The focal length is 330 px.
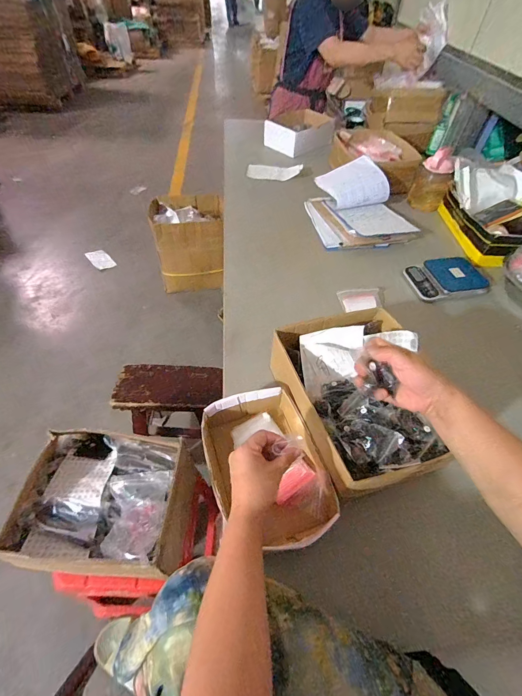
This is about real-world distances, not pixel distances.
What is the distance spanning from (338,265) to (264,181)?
687mm

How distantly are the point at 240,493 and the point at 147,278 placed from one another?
8.098 ft

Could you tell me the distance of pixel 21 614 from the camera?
1.084 meters

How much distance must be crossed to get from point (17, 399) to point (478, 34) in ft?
9.141

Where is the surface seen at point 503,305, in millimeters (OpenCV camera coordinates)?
(723, -126, 971)

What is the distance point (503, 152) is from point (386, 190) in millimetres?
821

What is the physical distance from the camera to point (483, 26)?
1.310m

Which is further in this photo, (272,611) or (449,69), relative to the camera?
(449,69)

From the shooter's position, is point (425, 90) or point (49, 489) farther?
point (425, 90)

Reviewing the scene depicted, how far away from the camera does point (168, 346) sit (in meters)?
2.056

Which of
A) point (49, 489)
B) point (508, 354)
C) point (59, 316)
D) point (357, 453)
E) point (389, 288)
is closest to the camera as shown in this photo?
point (357, 453)

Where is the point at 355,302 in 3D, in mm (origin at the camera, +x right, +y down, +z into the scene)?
(254, -121, 873)

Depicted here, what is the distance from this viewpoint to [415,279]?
0.954 meters

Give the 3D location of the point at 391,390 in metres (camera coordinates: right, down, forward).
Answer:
(0.183, 0.060, 0.456)

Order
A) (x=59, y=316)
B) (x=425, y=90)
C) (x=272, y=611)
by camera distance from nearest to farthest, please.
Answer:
1. (x=272, y=611)
2. (x=425, y=90)
3. (x=59, y=316)

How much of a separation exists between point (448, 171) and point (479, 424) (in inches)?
42.46

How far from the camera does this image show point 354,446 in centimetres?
52.5

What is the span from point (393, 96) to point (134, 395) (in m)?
1.708

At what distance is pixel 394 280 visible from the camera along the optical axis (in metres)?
0.975

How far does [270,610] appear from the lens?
35.8 cm

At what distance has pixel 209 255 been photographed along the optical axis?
2008mm

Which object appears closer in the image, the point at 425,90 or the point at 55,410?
the point at 425,90

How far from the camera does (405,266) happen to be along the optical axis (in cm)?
100.4
